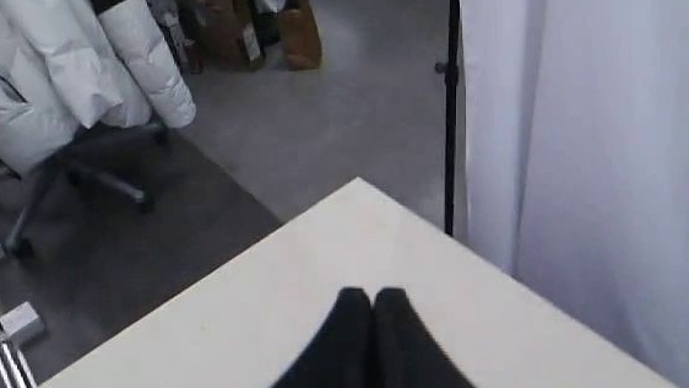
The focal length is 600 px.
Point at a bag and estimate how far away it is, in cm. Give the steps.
Pixel: (300, 38)
Endpoints: (281, 35), (317, 27)
Size in the image = sqrt((317 - 281)^2 + (35 - 27)^2) = 37 px
Real size ≈ 15.4 cm
Distance = focal length * real size / size in the image = 600 * 15.4 / 37 = 249.7 cm
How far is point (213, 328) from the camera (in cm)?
73.7
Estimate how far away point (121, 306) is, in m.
1.754
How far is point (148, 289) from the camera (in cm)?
178.9
